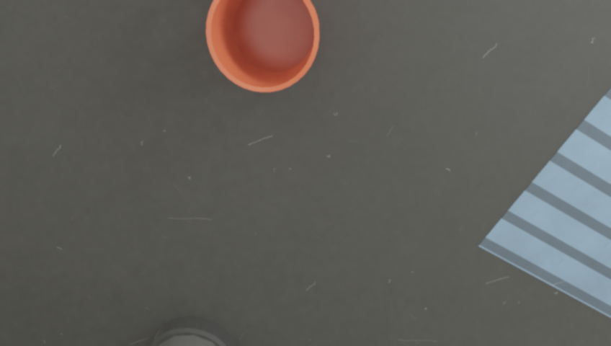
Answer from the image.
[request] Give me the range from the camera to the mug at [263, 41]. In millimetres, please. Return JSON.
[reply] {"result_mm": 327}
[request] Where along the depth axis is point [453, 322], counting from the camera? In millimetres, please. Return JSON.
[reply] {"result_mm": 427}
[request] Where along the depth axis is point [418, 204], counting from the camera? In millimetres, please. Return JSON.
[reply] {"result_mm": 379}
